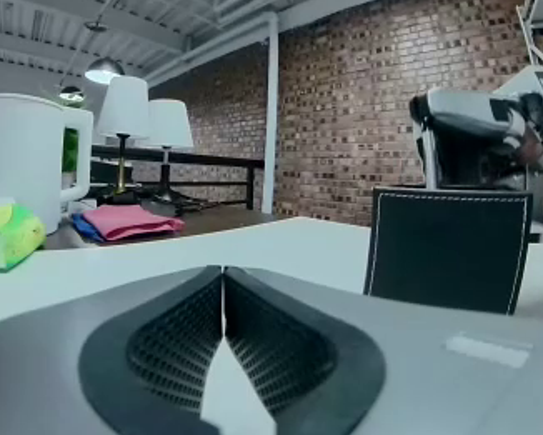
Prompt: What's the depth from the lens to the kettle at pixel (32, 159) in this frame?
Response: 0.29 m

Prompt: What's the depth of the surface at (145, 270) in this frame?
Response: 0.29 m

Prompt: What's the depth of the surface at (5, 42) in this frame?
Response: 2.10 m

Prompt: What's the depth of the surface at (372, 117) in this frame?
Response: 2.22 m

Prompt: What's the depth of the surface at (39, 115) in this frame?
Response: 0.28 m

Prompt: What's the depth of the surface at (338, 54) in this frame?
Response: 2.24 m

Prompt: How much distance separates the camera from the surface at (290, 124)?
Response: 2.64 m

